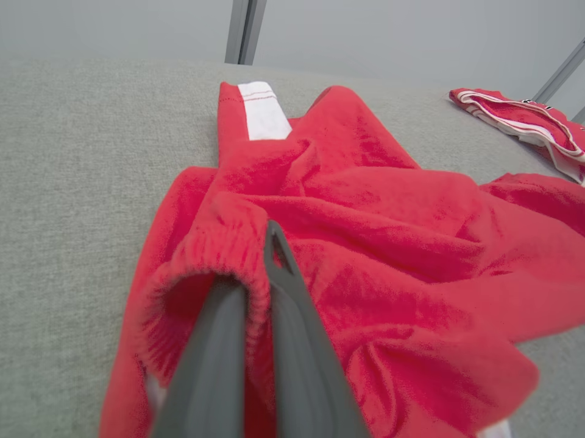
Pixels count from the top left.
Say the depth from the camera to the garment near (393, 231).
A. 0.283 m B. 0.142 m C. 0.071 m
B

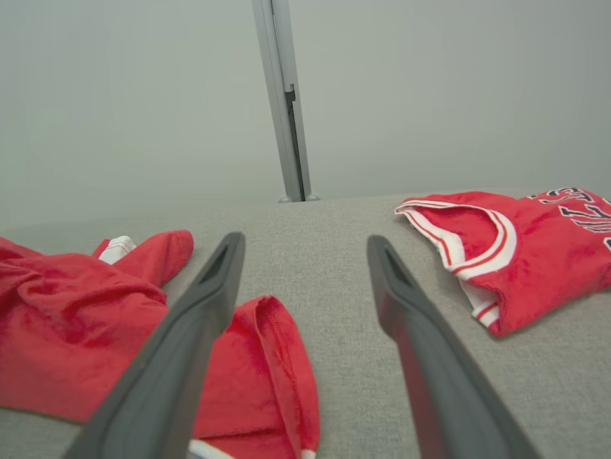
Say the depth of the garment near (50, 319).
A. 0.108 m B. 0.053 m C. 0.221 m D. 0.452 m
C

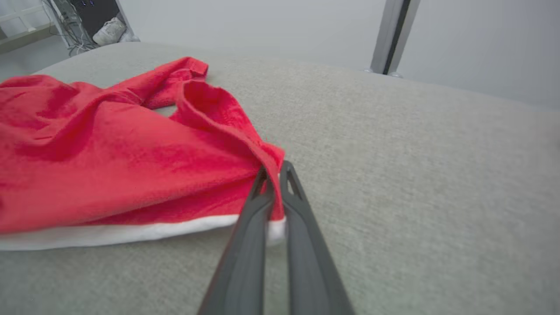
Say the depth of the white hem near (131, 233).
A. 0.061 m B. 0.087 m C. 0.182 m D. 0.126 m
D

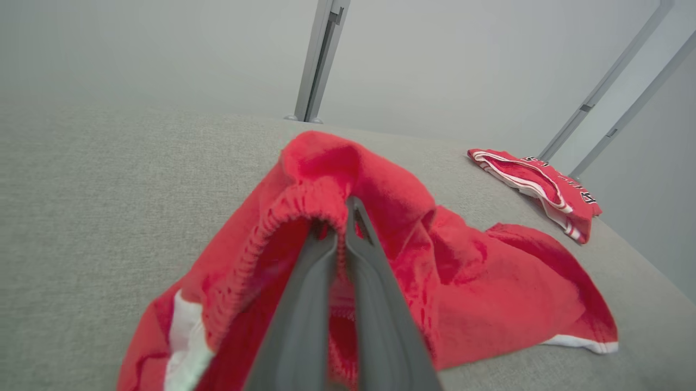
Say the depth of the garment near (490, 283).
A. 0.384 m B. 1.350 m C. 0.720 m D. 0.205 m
D

